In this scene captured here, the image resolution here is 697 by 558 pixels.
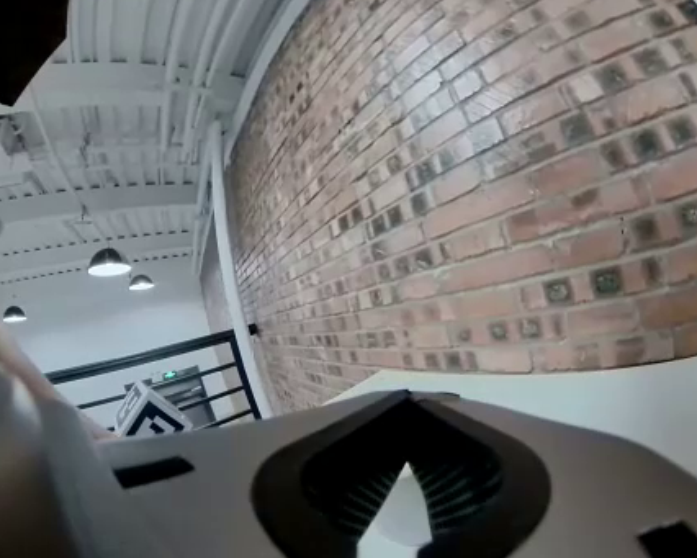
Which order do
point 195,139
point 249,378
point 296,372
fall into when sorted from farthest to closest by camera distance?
point 195,139 > point 249,378 > point 296,372

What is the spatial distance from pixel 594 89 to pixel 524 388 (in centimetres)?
51.7

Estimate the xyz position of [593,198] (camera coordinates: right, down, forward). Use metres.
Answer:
(0.358, -0.122, 0.244)

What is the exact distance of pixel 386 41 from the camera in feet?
1.676

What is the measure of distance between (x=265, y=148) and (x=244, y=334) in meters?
1.153

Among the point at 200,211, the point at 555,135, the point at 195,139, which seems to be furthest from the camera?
the point at 200,211

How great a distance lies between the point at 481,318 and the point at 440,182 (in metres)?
0.295

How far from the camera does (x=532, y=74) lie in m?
0.268

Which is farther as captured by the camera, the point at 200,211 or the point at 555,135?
the point at 200,211

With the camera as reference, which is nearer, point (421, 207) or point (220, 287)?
point (421, 207)

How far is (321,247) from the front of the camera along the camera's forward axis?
89.5 centimetres

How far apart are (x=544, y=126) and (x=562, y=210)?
0.147 m

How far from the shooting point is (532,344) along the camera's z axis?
36.0cm

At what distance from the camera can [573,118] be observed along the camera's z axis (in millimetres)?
238

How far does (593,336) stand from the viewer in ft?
0.887

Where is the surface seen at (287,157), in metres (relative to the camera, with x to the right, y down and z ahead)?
(-0.288, -0.529, 1.048)

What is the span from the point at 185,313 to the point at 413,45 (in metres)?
4.972

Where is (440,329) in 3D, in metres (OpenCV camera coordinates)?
(0.206, 0.118, 0.527)

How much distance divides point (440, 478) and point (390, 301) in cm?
58.0

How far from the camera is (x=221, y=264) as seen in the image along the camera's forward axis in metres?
1.681

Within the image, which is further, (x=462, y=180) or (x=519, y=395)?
(x=462, y=180)

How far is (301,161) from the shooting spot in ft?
3.081

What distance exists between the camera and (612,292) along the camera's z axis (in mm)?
239
